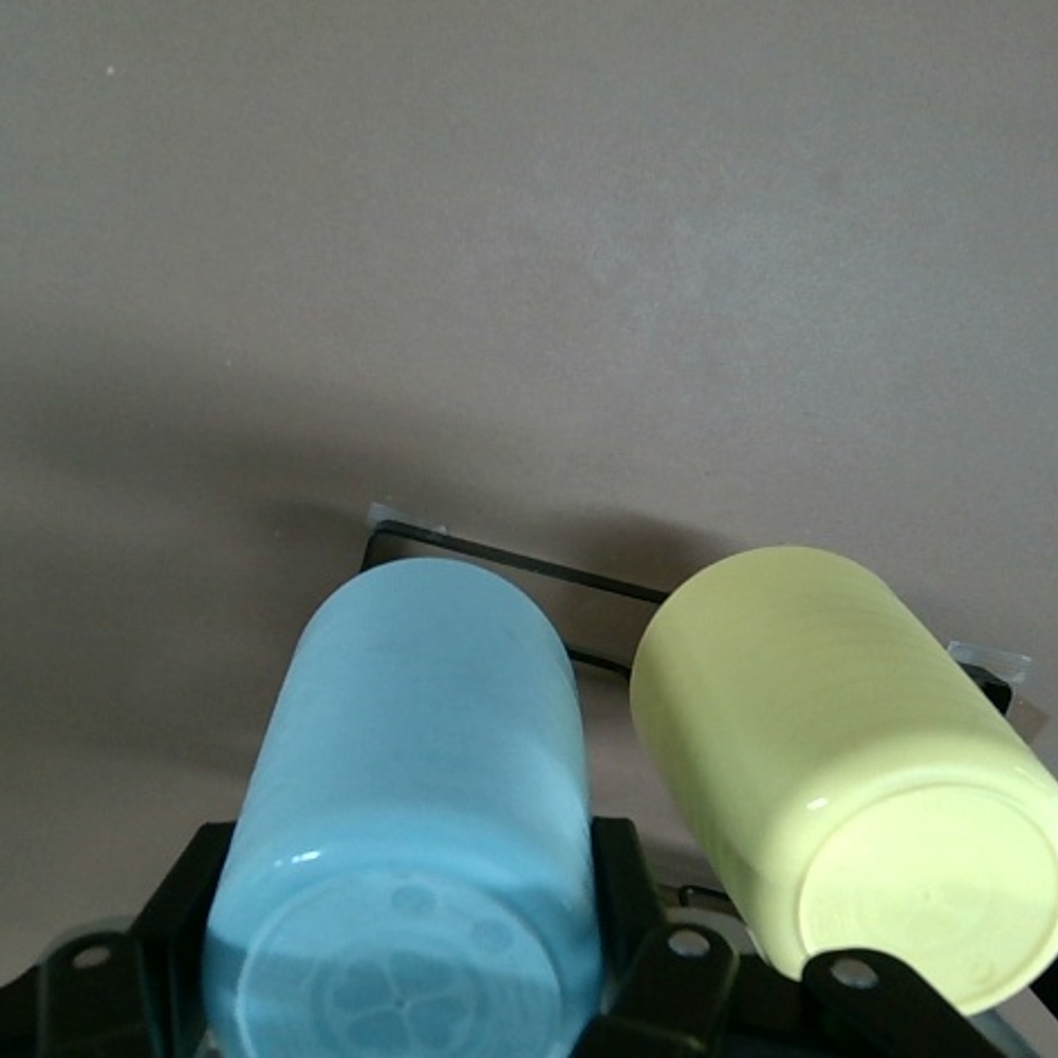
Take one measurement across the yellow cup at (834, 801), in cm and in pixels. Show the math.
True size ≈ 6.1 cm
Edges: (729, 893), (971, 684)
Size in pixels = √((971 − 729)² + (893 − 684)²) = 320 px
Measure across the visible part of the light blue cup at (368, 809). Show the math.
True size ≈ 6.0 cm
Edges: (243, 809), (588, 809)
Size in pixels = 588 − 243 = 345 px
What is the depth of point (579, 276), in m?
0.278
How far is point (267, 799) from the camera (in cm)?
14.4
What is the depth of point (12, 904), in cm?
32.3
